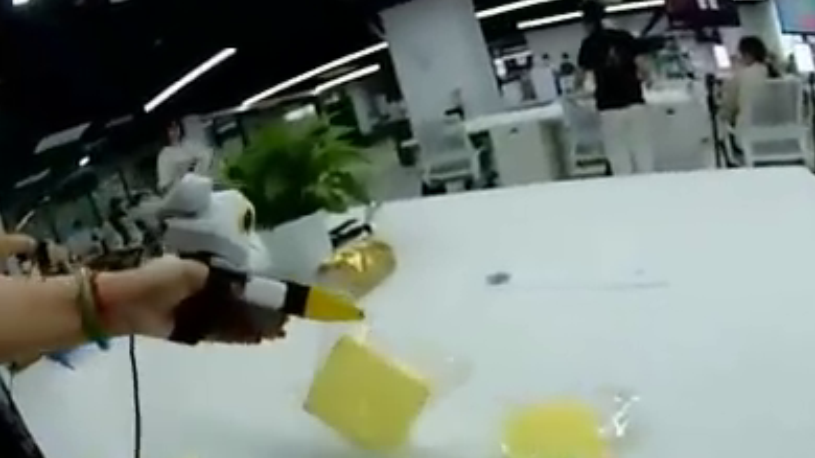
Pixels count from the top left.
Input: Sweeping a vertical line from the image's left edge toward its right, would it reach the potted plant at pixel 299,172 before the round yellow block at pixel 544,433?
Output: yes
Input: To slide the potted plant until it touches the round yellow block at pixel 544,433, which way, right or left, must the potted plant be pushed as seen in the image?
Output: right
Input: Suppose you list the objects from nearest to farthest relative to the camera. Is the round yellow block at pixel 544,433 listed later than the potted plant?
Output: no
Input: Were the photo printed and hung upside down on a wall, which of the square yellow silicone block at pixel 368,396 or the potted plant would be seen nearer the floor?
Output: the potted plant
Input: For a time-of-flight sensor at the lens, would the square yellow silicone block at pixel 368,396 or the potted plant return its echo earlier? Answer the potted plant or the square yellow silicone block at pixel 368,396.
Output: the square yellow silicone block
